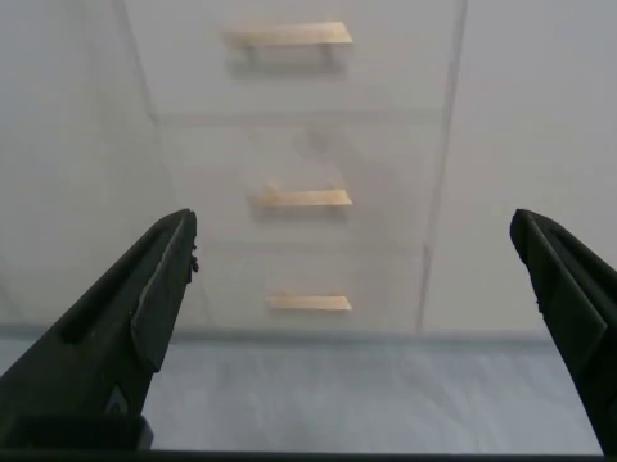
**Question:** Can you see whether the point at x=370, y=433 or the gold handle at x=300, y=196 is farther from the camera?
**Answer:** The point at x=370, y=433 is farther.

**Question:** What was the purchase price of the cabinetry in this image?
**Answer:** The photo cannot tell.

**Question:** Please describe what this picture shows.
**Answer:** The picture shows a blurred view of white drawer fronts with pale, gold-toned bar handles above a grey floor, framed by two dark gripper fingers.

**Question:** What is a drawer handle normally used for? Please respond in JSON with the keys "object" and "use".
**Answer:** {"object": "drawer handle", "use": "pulling a drawer open or pushing it closed"}

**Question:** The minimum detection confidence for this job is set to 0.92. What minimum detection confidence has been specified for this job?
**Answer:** 0.92

